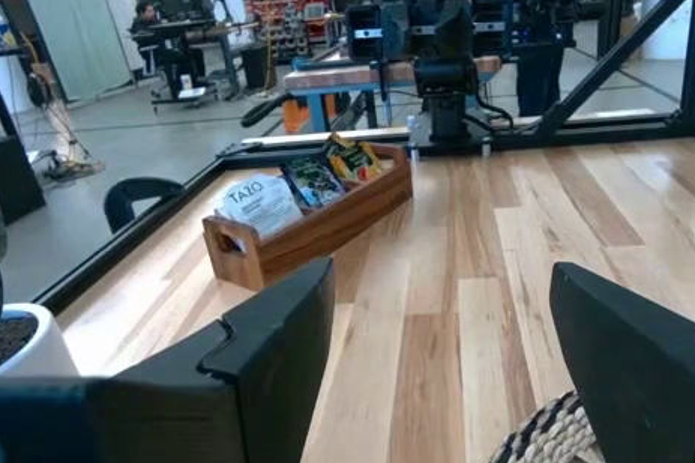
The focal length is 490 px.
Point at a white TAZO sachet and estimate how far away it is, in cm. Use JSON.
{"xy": [260, 205], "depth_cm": 45.7}
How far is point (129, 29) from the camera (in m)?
4.13
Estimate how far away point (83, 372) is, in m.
0.36
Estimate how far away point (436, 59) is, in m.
0.67
